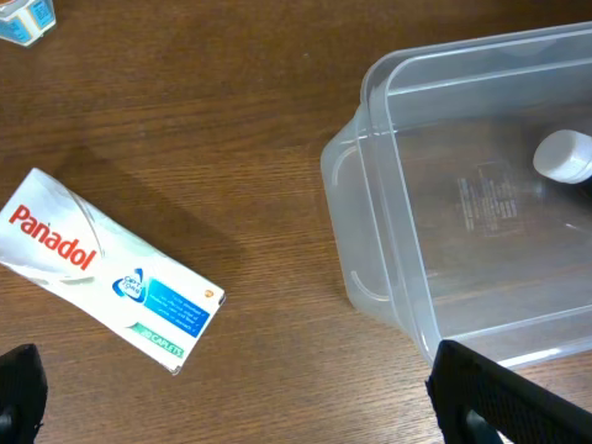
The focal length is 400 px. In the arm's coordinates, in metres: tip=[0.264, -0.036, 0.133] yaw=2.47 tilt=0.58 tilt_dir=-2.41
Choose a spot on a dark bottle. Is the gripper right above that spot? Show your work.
Dark bottle: at (583, 162)
Going straight down, the gripper lands at: (215, 312)
Offset right in the picture ≈ 0.221 m
Offset up in the picture ≈ 0.089 m
Picture right, in the arm's axes = (cos(yaw), sin(yaw)) = (cos(2.47), sin(2.47)) = (-0.783, 0.622)
Picture up, in the arm's axes = (-sin(yaw), cos(yaw)) = (-0.622, -0.783)
Move = offset right * picture right + offset up * picture up = 0.221 * (-0.783, 0.622) + 0.089 * (-0.622, -0.783) = (-0.228, 0.068) m
Goal = tip + move = (0.264, -0.036) + (-0.228, 0.068) = (0.036, 0.032) m
Length of the move = sqrt((-0.228)^2 + 0.068^2) = 0.238 m
Lined up (within 0.02 m)? 0.238 >= 0.02, so no
